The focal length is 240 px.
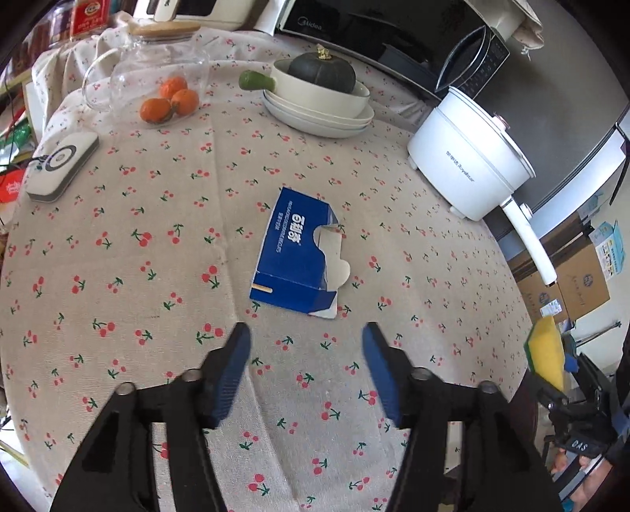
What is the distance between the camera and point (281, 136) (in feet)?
0.912

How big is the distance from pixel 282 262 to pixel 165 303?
8.7 cm

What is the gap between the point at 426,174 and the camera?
36.3cm

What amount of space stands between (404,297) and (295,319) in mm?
114

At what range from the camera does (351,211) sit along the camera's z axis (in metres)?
0.253

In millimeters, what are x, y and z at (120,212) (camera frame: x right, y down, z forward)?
(-156, -44, 153)

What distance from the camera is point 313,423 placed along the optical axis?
0.139 metres

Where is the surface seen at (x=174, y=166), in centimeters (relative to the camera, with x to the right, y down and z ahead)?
(-13.0, -9.7, 19.5)

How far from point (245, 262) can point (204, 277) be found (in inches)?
1.33

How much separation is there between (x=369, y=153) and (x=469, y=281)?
243 mm

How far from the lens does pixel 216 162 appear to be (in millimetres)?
217

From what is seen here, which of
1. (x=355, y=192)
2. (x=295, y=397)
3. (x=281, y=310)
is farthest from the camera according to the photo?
(x=355, y=192)

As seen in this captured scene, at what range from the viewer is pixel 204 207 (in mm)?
188

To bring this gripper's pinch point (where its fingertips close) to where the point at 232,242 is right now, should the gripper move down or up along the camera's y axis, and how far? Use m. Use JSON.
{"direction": "up", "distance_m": 0.053}

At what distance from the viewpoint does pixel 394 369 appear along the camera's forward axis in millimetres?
75

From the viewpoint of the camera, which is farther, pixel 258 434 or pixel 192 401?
pixel 258 434

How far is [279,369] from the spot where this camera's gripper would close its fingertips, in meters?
0.045

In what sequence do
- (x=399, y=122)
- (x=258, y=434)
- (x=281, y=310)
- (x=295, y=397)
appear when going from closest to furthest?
(x=258, y=434) < (x=295, y=397) < (x=281, y=310) < (x=399, y=122)

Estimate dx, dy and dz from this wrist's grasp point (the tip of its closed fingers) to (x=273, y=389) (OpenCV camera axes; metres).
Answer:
(-0.022, 0.047, 0.013)

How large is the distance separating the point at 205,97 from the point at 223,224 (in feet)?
0.787

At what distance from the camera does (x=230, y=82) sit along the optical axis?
0.301 meters

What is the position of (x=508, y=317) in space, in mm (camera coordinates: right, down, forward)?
(340, 88, 298)

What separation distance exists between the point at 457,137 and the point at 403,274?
26.4cm

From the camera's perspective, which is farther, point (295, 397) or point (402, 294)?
point (402, 294)

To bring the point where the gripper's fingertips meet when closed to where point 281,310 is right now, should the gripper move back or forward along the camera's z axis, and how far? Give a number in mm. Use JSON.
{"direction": "forward", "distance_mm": 42}

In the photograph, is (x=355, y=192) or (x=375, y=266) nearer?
(x=375, y=266)

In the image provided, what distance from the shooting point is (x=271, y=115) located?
0.960 feet
